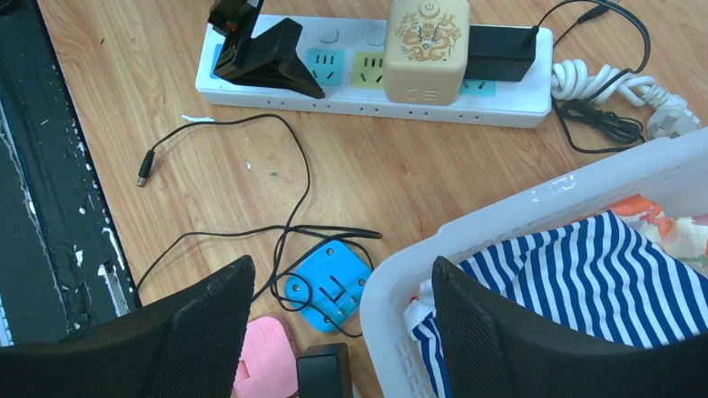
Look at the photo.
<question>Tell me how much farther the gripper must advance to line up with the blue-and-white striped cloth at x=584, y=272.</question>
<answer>56 millimeters</answer>
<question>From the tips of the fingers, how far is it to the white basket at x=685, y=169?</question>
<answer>222 millimeters</answer>
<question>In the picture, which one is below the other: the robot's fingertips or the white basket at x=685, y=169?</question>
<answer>the robot's fingertips</answer>
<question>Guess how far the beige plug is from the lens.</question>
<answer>264 millimeters</answer>
